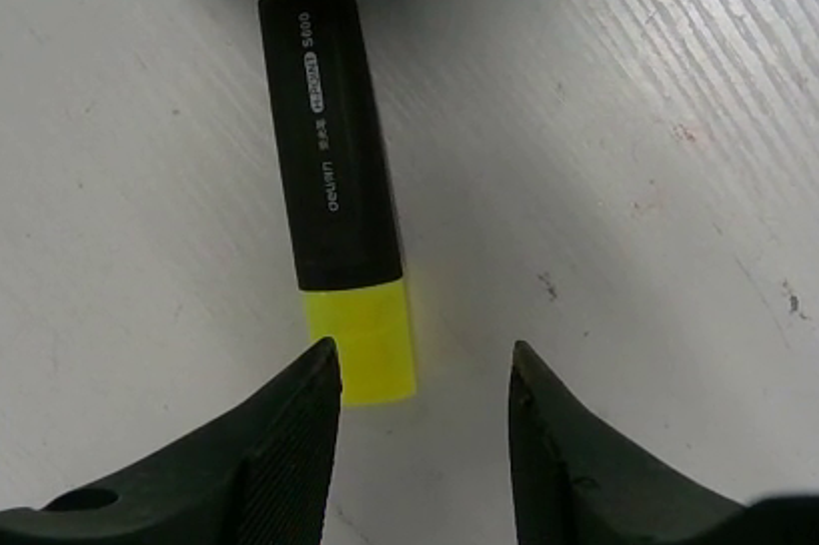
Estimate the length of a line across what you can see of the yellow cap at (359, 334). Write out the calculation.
Real span ~ 3.1 cm
Edge pixels: (353, 288), (369, 404)
Span in pixels = sqrt((369 - 353)**2 + (404 - 288)**2) = 117 px
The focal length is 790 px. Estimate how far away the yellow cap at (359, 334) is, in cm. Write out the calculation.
Depth = focal length * real span / span in pixels = 790 * 3.1 / 117 = 20.9 cm
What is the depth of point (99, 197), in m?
0.218
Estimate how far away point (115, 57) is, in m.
0.206
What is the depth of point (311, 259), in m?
0.199
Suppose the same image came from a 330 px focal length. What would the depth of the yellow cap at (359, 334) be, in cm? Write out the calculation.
Depth = focal length * real span / span in pixels = 330 * 3.1 / 117 = 8.7 cm
